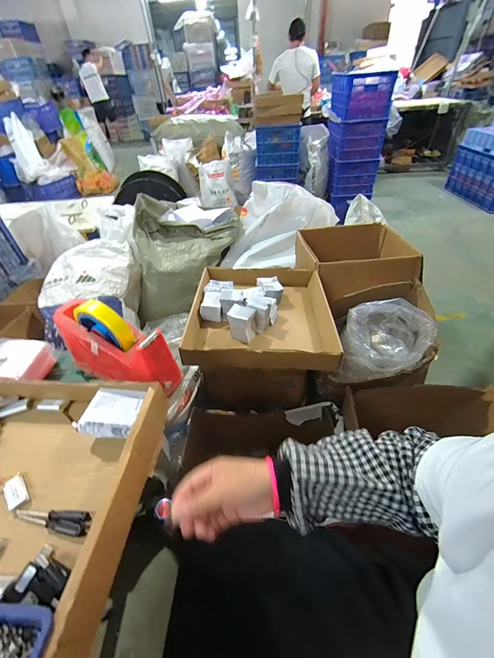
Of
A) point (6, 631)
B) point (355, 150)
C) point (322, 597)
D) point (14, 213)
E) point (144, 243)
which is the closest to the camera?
point (6, 631)

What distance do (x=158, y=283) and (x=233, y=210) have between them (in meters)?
0.516

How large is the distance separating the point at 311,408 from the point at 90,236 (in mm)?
1792

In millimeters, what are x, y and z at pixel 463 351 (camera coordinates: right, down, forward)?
(1069, 110, 1394)

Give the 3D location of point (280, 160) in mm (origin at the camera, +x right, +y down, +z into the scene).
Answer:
(275, -1364, 2286)

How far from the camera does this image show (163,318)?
4.211ft

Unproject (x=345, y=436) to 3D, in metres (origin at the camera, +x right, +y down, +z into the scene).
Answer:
(0.124, 0.135, 0.355)

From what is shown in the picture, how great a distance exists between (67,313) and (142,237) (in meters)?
0.873

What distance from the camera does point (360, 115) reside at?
2115 mm

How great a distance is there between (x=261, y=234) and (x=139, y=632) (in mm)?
1414

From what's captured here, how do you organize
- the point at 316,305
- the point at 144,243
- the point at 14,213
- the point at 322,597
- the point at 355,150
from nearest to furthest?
the point at 322,597, the point at 316,305, the point at 144,243, the point at 14,213, the point at 355,150

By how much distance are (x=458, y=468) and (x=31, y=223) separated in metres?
1.976

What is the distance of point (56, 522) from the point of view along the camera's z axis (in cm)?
31.0

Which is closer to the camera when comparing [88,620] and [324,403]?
[88,620]

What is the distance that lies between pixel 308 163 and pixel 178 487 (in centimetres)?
258.0

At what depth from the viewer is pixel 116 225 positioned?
140.7cm

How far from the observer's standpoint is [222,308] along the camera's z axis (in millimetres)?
765

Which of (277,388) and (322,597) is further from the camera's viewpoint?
(277,388)

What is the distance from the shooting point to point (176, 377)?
42.8 cm

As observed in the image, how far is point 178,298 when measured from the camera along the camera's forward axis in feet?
4.112

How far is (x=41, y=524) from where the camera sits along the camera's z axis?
12.33 inches

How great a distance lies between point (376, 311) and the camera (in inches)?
30.06

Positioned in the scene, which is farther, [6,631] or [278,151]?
[278,151]
